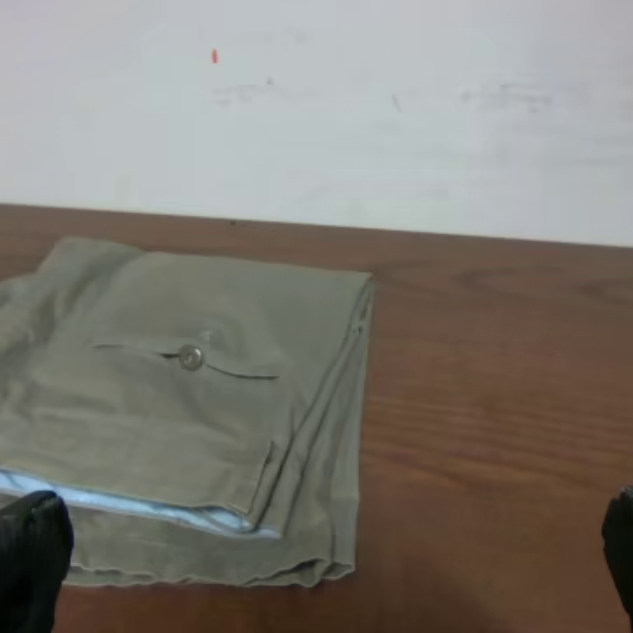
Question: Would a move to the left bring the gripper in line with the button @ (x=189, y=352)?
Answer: yes

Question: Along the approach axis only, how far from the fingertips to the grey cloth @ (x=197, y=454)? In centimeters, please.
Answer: approximately 16.5 cm

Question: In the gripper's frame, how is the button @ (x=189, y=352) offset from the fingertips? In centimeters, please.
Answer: 9.9 cm to the left, then 11.1 cm down, then 25.2 cm forward

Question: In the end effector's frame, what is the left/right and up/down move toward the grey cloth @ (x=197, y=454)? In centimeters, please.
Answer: 7.5 cm to the left, then 12.3 cm down

